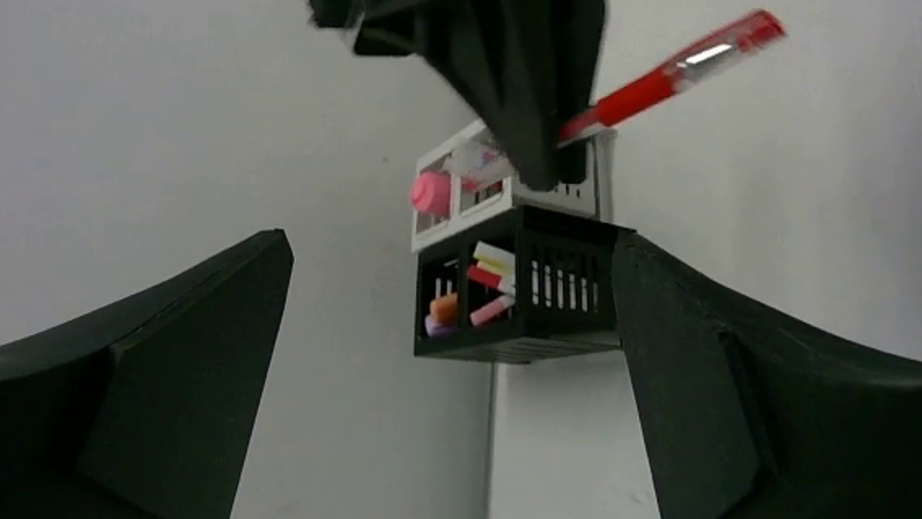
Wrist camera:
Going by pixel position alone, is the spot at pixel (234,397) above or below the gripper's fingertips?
Below
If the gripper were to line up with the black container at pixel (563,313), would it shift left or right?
Right
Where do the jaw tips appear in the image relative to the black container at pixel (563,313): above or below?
Above
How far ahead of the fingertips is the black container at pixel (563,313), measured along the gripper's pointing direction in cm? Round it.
16 cm
